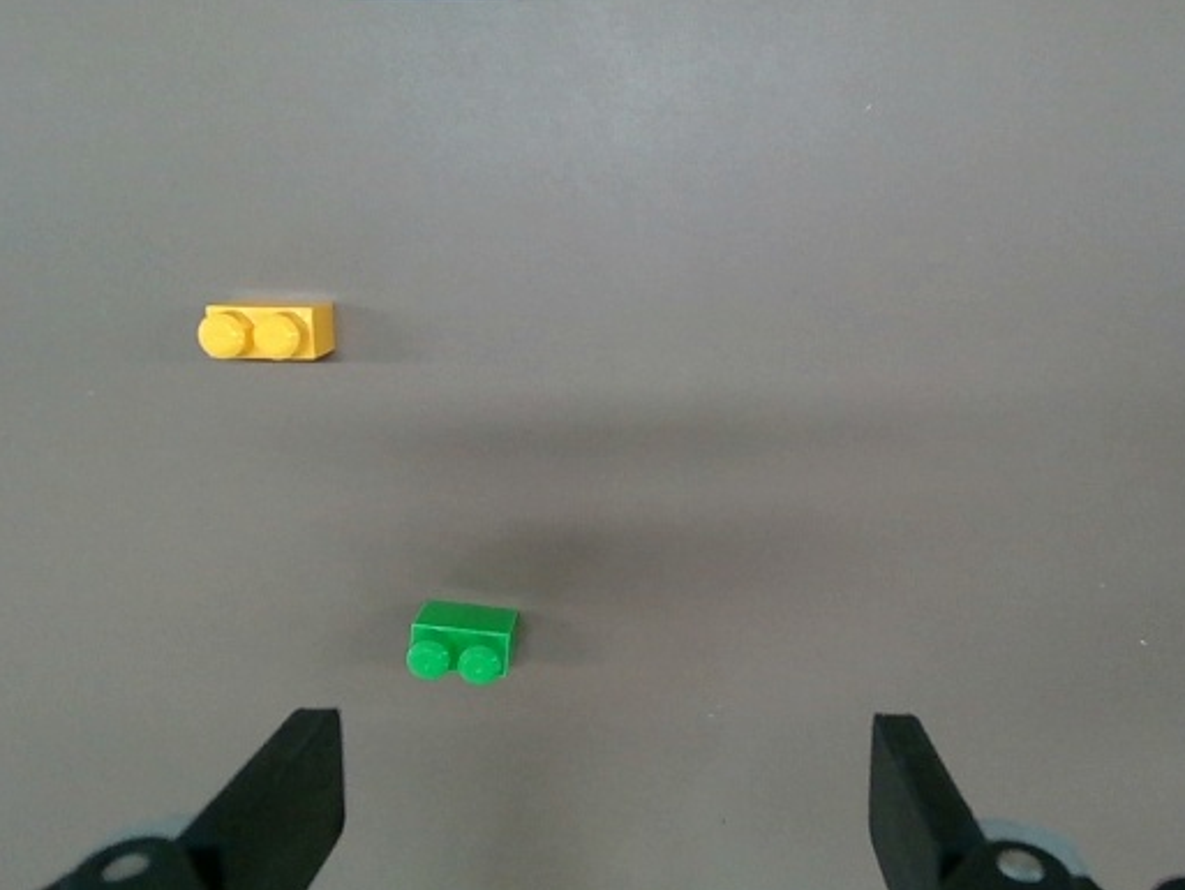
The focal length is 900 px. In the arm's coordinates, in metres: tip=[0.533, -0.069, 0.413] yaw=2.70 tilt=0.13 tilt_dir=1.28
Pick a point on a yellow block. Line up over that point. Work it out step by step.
Yellow block: pixel (236, 331)
Spot straight below the gripper: (637, 349)
Gap right in the image ≈ -0.230 m
Gap up in the image ≈ 0.025 m
Image right, in the arm's axes = (cos(yaw), sin(yaw)) = (cos(2.70), sin(2.70)) = (-0.904, 0.427)
Image up, in the arm's axes = (-sin(yaw), cos(yaw)) = (-0.427, -0.904)
Move = gap right · image right + gap up · image up = -0.230 · (-0.904, 0.427) + 0.025 · (-0.427, -0.904) = (0.197, -0.121) m
New position = tip + move = (0.533, -0.069) + (0.197, -0.121) = (0.730, -0.190) m
Distance to move = √(0.197² + (-0.121)²) = 0.231 m
Lined up already (within 0.02 m)? 0.231 ≥ 0.02, so no
